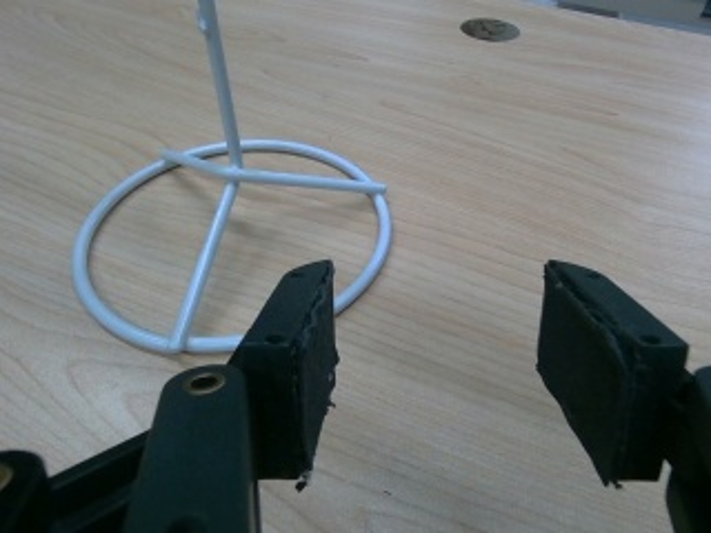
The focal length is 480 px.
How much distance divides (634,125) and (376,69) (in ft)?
0.568

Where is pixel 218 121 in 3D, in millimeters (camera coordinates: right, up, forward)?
(-80, 86, 292)

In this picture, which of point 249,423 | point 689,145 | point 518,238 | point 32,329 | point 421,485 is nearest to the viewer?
point 249,423

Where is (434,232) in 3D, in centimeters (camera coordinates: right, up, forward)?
(3.7, 1.6, 22.0)

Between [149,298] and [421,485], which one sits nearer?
[421,485]

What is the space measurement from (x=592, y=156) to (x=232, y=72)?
9.44 inches

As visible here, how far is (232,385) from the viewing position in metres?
0.069

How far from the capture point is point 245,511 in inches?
1.93

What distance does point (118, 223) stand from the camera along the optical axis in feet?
0.753

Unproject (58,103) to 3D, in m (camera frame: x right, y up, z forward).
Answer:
(-0.180, 0.100, 0.309)

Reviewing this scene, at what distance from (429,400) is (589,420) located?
0.284 feet

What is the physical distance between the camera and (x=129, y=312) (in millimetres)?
193

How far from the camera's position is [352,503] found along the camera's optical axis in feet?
0.463

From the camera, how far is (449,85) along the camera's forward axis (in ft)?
1.046

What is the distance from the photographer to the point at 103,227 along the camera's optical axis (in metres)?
0.227

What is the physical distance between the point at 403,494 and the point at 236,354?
0.093 m

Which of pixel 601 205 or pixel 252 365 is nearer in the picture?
pixel 252 365

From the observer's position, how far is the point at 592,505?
5.38 inches

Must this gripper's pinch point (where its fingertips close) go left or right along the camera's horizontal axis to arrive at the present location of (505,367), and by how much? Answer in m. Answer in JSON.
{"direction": "right", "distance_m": 0.035}

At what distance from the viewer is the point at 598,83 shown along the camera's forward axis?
1.054 ft

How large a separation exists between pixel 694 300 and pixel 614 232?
46 millimetres

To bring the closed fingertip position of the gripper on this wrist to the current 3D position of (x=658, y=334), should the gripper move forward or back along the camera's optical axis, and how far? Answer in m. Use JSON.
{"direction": "back", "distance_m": 0.042}

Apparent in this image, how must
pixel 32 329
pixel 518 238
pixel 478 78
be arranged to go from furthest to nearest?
1. pixel 478 78
2. pixel 518 238
3. pixel 32 329

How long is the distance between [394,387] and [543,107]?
221 millimetres

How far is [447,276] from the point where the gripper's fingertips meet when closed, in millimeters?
92

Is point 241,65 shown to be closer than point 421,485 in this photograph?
No

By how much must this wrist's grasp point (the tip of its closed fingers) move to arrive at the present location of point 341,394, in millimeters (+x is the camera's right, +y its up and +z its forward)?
(-23, -37, 54)
